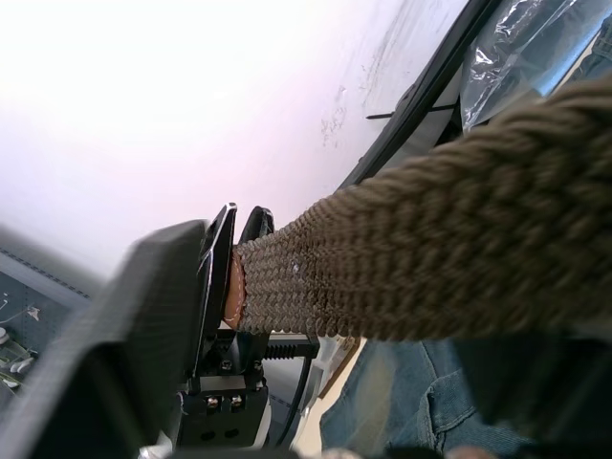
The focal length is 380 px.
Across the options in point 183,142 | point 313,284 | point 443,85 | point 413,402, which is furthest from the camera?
point 183,142

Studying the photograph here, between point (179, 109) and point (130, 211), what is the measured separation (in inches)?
11.21

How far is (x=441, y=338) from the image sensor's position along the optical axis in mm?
60

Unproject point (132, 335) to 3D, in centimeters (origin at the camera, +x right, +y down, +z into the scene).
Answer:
(-3.0, 1.8, 6.3)

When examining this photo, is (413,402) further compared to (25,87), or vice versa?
(25,87)

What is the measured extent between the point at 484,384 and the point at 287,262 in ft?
0.146

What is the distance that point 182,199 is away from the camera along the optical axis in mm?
835

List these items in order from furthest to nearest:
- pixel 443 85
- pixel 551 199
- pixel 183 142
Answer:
1. pixel 183 142
2. pixel 443 85
3. pixel 551 199

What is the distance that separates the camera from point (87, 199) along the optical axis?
890 millimetres

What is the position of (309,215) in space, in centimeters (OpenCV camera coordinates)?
(0.1, -0.2, 8.1)

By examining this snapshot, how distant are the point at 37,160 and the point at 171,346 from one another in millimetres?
1010

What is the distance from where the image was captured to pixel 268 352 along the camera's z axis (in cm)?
19.2

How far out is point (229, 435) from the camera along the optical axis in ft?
0.563

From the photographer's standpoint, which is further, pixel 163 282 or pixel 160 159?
pixel 160 159

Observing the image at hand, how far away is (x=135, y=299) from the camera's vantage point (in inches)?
2.72

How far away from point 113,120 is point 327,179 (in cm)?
47.3

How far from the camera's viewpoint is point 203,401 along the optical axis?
0.540 ft

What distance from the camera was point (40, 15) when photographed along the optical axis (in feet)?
2.380

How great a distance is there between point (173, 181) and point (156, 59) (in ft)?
0.806

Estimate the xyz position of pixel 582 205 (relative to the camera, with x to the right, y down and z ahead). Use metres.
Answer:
(0.033, -0.003, 0.044)

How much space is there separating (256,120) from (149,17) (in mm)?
268

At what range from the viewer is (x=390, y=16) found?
623mm

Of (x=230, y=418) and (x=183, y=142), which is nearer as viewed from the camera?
(x=230, y=418)
